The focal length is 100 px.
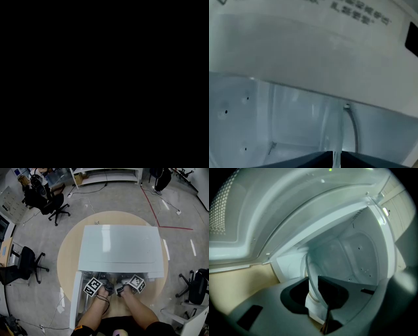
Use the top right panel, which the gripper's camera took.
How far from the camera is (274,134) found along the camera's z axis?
29.4 centimetres

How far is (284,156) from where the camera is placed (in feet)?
0.90

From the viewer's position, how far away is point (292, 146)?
0.995 ft

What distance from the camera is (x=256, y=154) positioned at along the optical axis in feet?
0.74

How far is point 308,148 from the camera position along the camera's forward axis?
0.997ft

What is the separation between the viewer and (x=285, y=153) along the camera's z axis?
283mm

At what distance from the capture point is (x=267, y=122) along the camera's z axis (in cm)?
26.9

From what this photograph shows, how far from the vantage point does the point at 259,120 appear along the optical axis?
0.24m

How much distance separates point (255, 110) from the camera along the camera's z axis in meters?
0.23

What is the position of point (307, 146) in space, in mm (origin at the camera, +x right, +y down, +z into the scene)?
(-31, 213, 306)
